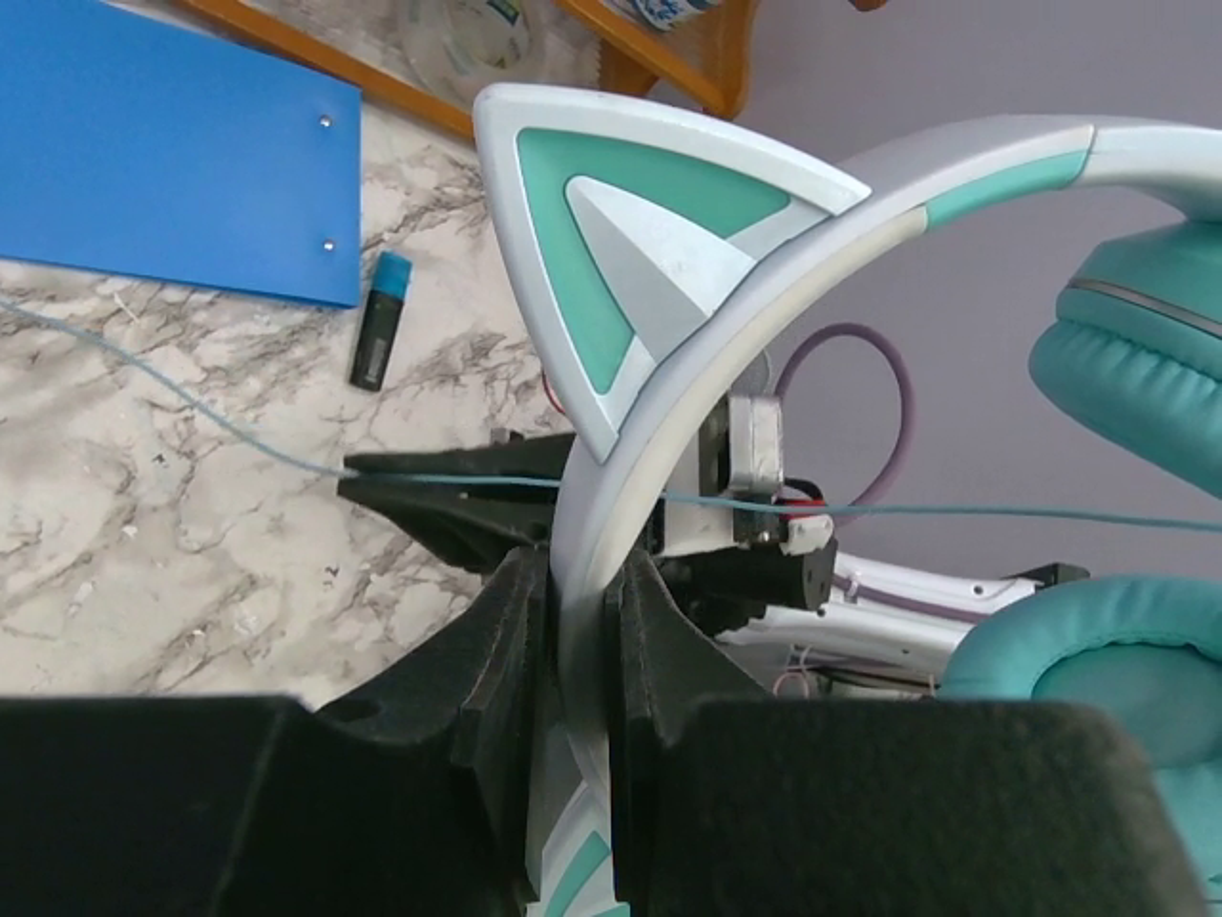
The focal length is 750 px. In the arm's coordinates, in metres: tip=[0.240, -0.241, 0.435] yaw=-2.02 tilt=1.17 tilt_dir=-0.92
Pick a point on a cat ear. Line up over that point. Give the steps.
Cat ear: at (634, 209)
Spot straight below the gripper: (80, 541)
Error right in the picture ≈ -0.028 m, after correcting for the viewing angle (in raw pixels, the point is right of the landing spot)
Error up in the picture ≈ 0.052 m
Picture right, in the arm's axes = (cos(yaw), sin(yaw)) = (cos(-2.02), sin(-2.02)) = (-0.434, -0.901)
Picture up, in the arm's axes = (-sin(yaw), cos(yaw)) = (0.901, -0.434)
Move = error right × picture right + error up × picture up = -0.028 × (-0.434, -0.901) + 0.052 × (0.901, -0.434) = (0.059, 0.003) m
Target = tip + move = (0.240, -0.241) + (0.059, 0.003) = (0.299, -0.238) m
Distance to move = √(0.059² + 0.003²) = 0.059 m
Lined up already (within 0.02 m)? 0.059 ≥ 0.02, so no
